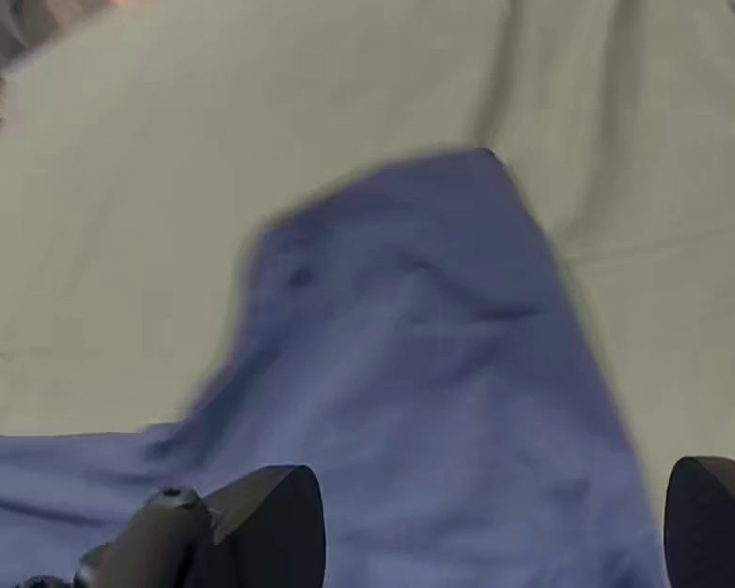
Check whether the distance from the camera to the spot at pixel 129,493 is below 52 cm. True or false?
=> true
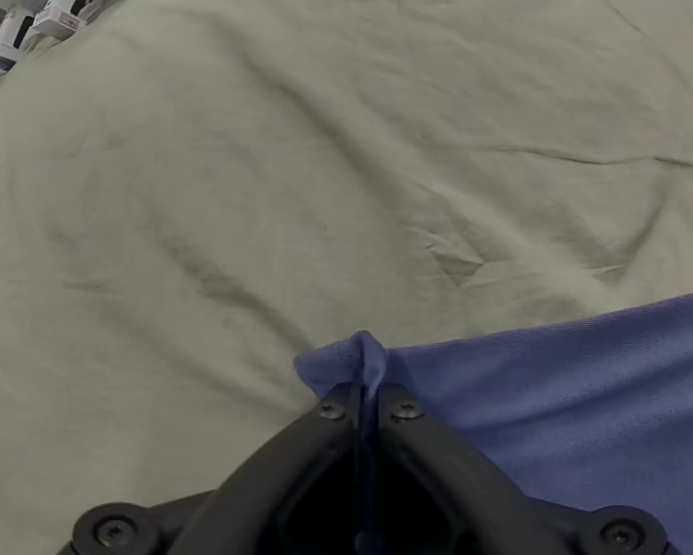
Check whether the distance from the camera to the spot at pixel 202,281 is below 20 cm. True or false?
=> true
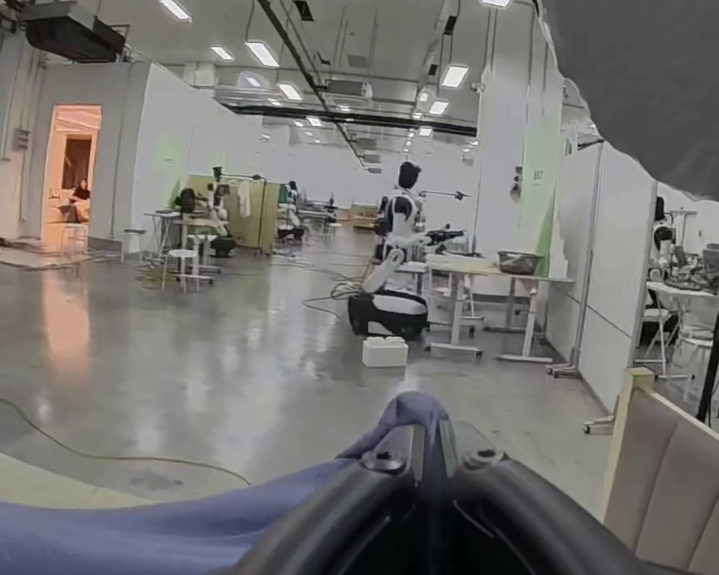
Check whether the distance from the camera to the spot at pixel 401,283 is below 200 cm. True or false?
=> false
